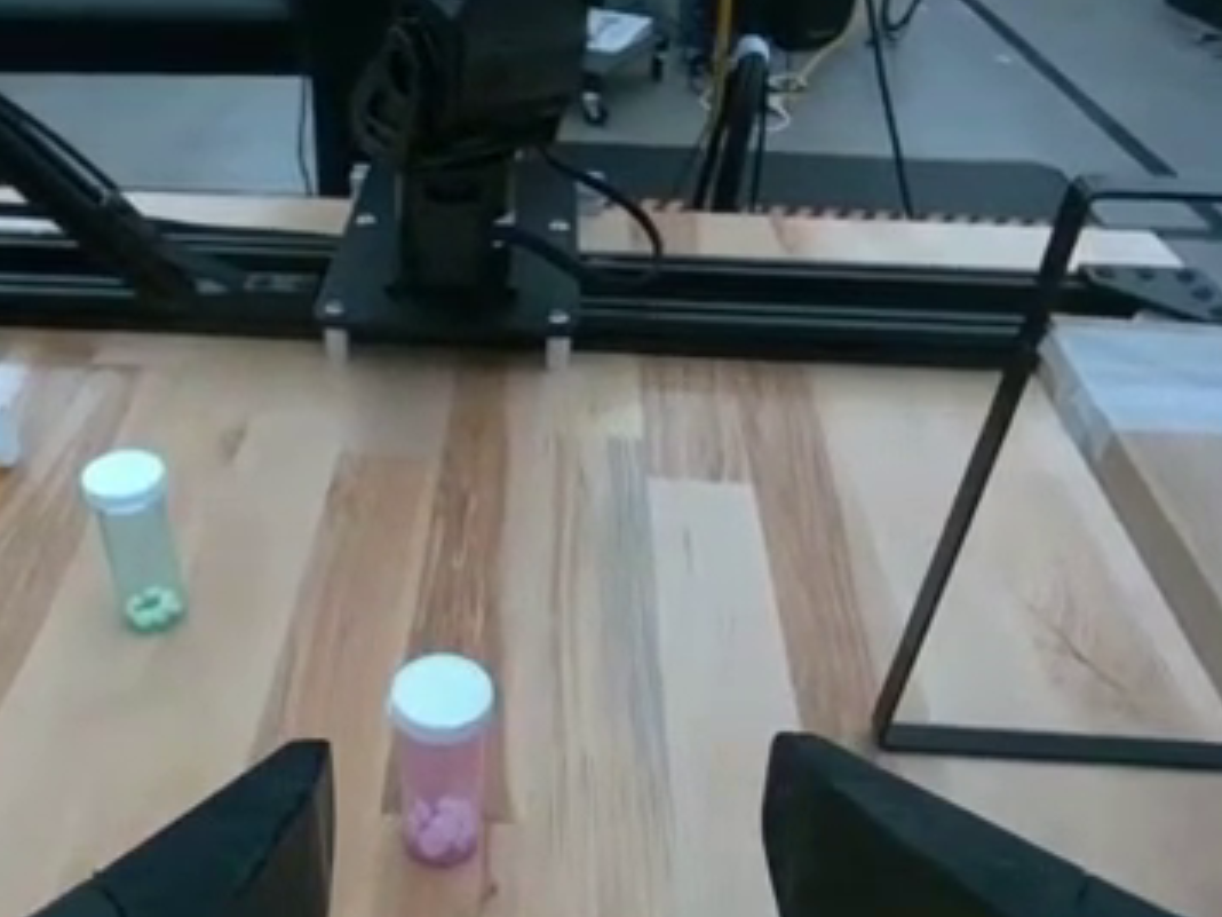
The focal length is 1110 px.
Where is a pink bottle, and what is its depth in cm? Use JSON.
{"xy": [437, 760], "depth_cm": 28.9}
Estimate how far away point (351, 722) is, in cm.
36.2
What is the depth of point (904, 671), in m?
0.337
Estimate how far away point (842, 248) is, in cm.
63.5
